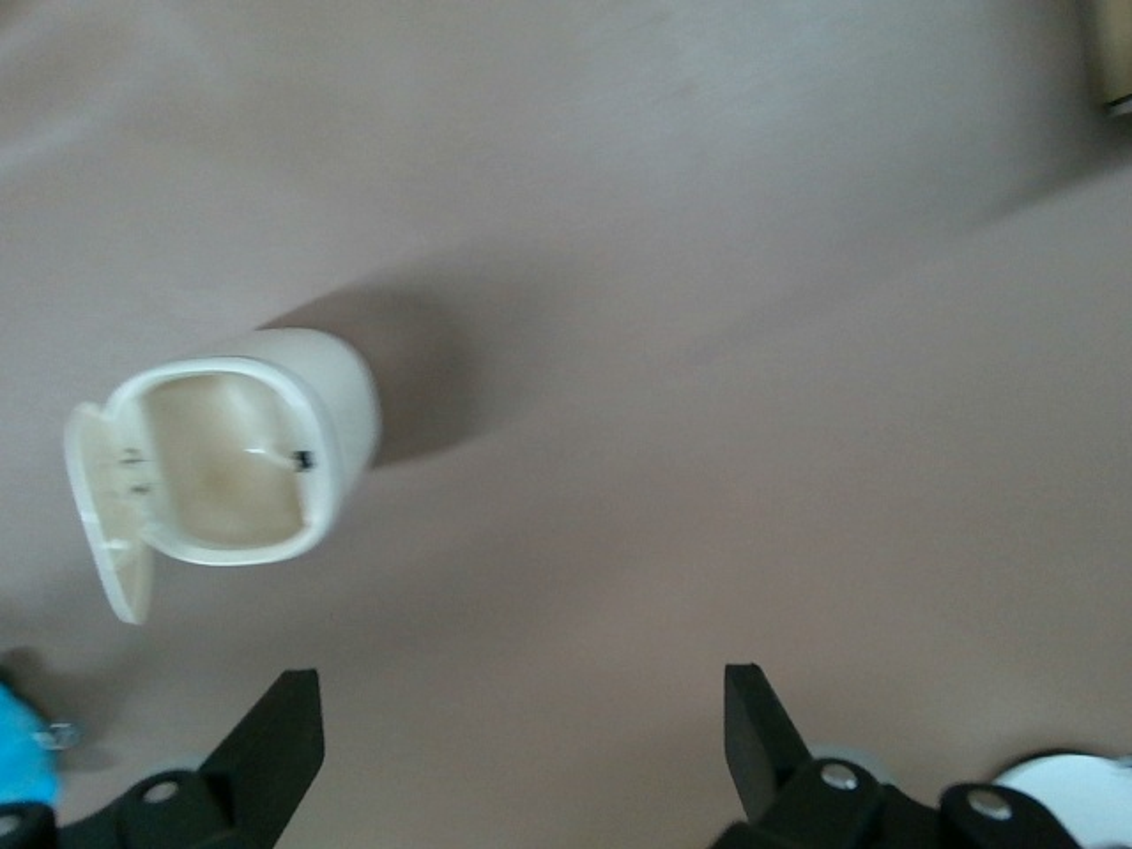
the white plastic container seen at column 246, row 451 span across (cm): 12.9
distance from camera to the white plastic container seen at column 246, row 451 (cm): 49.1
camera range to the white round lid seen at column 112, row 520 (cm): 38.6
